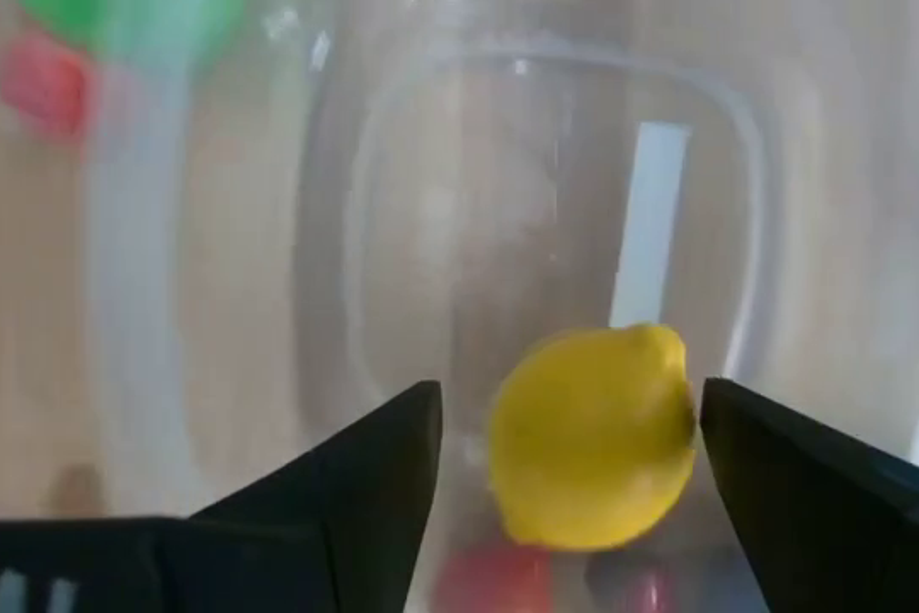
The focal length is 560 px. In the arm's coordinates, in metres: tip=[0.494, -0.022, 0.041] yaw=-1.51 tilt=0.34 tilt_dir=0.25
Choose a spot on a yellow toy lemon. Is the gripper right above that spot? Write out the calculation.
Yellow toy lemon: at (593, 423)
Going straight down, the gripper lands at: (579, 404)
Error right in the picture ≈ 0.003 m
Error up in the picture ≈ -0.003 m
Picture right, in the arm's axes = (cos(yaw), sin(yaw)) = (cos(-1.51), sin(-1.51)) = (0.061, -0.998)
Picture up, in the arm's axes = (-sin(yaw), cos(yaw)) = (0.998, 0.061)
Move = error right × picture right + error up × picture up = 0.003 × (0.061, -0.998) + (-0.003) × (0.998, 0.061) = (-0.003, -0.003) m
Target = tip + move = (0.494, -0.022) + (-0.003, -0.003) = (0.491, -0.025) m
Distance to move = √((-0.003)² + (-0.003)²) = 0.004 m
Lined up (within 0.02 m)? 0.004 < 0.02, so yes
